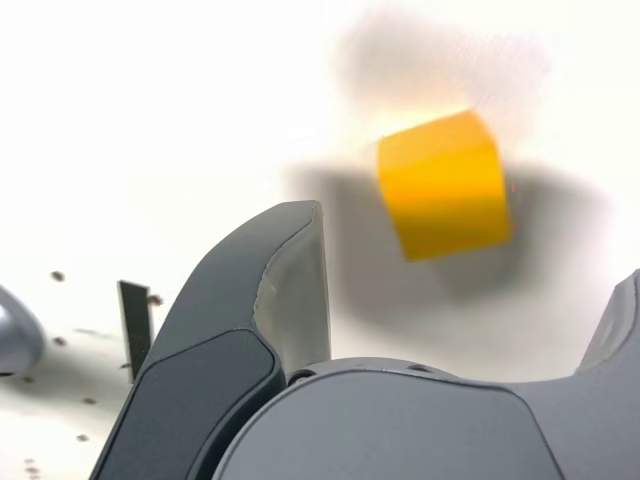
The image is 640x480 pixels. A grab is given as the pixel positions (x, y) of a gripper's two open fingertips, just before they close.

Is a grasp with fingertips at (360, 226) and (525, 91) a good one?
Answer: Yes

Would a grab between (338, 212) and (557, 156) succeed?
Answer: Yes

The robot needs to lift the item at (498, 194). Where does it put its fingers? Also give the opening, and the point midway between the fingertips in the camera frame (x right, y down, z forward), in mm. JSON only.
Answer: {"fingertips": [[362, 194], [519, 159]], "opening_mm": 61, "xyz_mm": [47, -25, 154]}

